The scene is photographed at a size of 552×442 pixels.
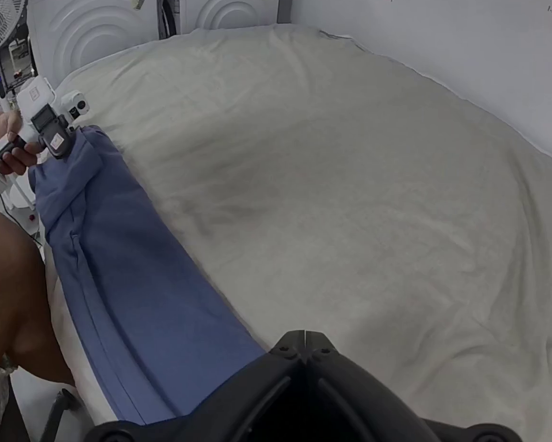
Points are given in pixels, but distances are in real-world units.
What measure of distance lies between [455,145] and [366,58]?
547 millimetres

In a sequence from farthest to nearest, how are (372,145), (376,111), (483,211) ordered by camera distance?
(376,111)
(372,145)
(483,211)

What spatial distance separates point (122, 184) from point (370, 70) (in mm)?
746

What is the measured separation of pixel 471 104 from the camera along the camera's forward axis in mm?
669

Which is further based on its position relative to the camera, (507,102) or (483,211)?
(507,102)

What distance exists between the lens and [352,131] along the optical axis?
1.471ft

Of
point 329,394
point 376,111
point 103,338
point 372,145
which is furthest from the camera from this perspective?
point 376,111

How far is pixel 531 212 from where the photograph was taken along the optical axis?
34.0cm

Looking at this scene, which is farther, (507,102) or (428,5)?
(428,5)

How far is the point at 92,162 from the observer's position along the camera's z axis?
31.0 cm

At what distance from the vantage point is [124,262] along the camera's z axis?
257 mm

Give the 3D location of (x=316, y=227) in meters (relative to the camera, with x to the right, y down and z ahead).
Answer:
(0.047, 0.008, 0.311)

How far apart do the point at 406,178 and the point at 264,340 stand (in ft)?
1.005

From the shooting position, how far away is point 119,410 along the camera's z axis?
0.559 feet

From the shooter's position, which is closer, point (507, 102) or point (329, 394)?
point (329, 394)

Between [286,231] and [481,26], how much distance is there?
3.328ft

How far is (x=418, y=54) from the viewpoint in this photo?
33.43 inches

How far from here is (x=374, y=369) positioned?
0.687 feet

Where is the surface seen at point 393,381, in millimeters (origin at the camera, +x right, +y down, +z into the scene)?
(101, 146, 200)

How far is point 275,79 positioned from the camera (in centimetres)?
58.5

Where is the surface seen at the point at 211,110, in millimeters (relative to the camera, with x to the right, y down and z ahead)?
(-126, -207, 477)

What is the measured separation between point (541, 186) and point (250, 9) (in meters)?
1.417

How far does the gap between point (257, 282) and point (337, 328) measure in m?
0.089
